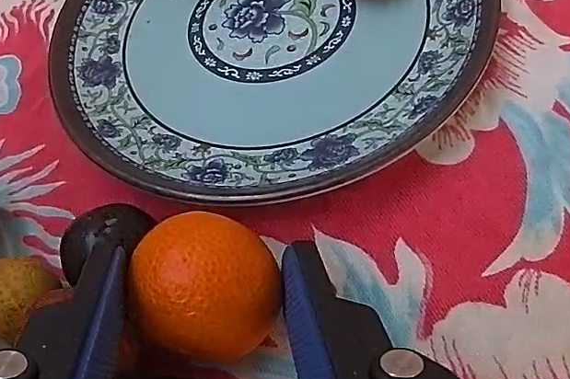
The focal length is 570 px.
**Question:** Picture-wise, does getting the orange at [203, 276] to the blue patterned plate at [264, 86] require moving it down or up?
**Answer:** Up

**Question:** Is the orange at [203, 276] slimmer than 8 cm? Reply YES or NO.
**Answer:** YES

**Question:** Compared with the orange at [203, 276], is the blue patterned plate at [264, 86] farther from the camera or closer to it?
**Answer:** Farther

